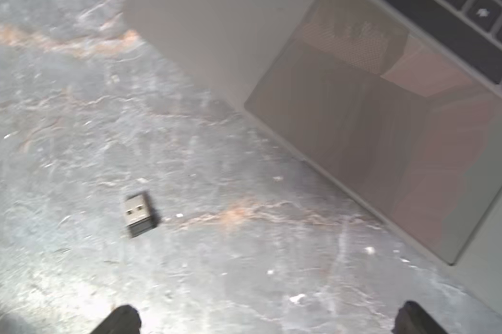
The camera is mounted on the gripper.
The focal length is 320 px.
- Teleop check — nudging the hand 29 cm forward, would it still be short of the laptop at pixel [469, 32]? Answer yes or no.
- no
- what correction lines the end effector up with the laptop? horizontal and vertical
I need it in centimeters.
- 11.7 cm right, 6.1 cm up
